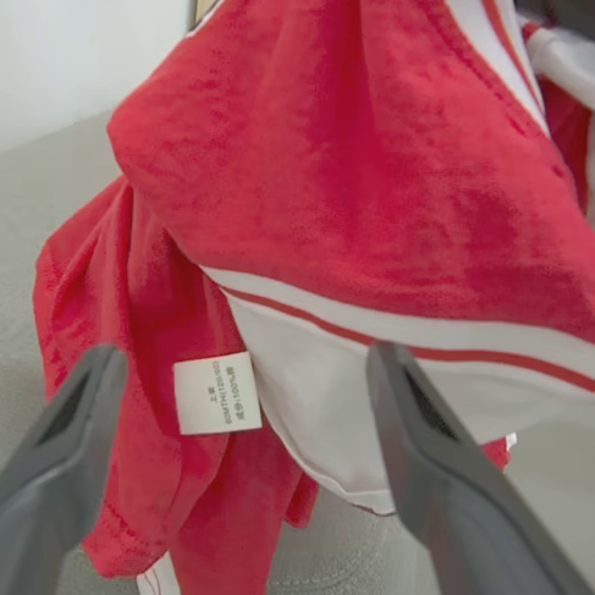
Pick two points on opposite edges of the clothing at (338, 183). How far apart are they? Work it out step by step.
Actual span ≈ 14.4 cm
Opposite edges: (181, 42), (577, 400)
Span in the image = sqrt((577 - 181)^2 + (400 - 42)^2) = 534 px
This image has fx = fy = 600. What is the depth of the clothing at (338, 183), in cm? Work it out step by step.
Distance from the camera = focal length * actual span / span in the image = 600 * 14.4 / 534 = 16.2 cm
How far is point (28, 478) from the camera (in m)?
0.076
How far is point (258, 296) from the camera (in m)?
0.172
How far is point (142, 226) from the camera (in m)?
0.207
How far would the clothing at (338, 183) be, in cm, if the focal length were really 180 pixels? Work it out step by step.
Distance from the camera = focal length * actual span / span in the image = 180 * 14.4 / 534 = 4.9 cm
